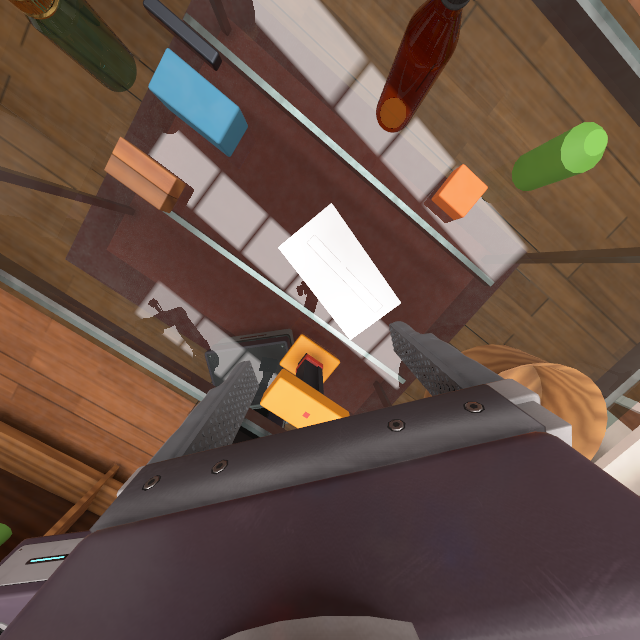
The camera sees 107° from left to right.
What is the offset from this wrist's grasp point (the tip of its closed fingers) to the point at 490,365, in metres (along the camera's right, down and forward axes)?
(0.293, 0.050, 0.219)

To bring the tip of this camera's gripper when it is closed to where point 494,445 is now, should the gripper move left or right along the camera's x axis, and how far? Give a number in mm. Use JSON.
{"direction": "right", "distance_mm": 35}

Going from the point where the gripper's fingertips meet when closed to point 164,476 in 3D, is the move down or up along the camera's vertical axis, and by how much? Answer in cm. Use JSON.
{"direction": "down", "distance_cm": 1.7}

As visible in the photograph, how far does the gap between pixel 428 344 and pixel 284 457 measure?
0.095 meters

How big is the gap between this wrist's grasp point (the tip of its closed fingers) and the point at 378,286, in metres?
0.288

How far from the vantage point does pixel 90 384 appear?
1373 mm

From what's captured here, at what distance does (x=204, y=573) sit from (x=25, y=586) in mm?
589

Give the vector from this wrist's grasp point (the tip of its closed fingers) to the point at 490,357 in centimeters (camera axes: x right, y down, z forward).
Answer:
(30.7, 4.0, 23.9)

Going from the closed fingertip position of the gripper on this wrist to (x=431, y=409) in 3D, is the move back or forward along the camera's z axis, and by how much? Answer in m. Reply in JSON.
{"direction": "back", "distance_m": 0.119}

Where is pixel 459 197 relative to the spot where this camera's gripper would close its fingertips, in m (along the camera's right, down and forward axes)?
(0.233, -0.234, 0.209)

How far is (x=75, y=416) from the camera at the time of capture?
1.420m

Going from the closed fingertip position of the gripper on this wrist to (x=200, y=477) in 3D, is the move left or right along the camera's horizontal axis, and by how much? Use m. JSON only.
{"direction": "left", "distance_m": 0.034}

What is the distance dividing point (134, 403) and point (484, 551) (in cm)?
184.5

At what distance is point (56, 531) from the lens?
3.690ft

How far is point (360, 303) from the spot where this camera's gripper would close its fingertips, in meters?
0.275

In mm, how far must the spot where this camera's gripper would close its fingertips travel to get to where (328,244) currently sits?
285

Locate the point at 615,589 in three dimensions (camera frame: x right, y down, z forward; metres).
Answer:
(0.035, 0.032, 0.028)

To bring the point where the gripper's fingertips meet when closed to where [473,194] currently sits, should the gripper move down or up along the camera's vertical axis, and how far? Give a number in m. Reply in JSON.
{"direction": "up", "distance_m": 0.239}

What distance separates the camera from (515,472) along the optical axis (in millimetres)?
43

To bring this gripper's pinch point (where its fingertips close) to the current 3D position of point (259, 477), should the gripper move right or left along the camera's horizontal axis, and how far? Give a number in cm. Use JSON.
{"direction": "left", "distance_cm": 1.7}
